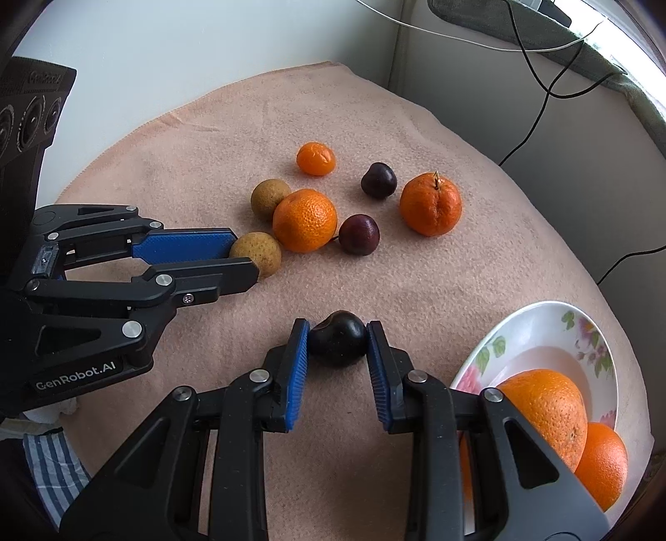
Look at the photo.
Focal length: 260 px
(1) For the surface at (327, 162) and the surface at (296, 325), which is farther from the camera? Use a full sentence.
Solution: Comparing how far the surface at (327, 162) and the surface at (296, 325) are from the camera, the farther is the surface at (327, 162).
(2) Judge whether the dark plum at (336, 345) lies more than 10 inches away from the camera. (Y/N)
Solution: N
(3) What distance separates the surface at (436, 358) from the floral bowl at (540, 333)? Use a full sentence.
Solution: The segment joining the surface at (436, 358) and the floral bowl at (540, 333) has a length of 2.7 inches.
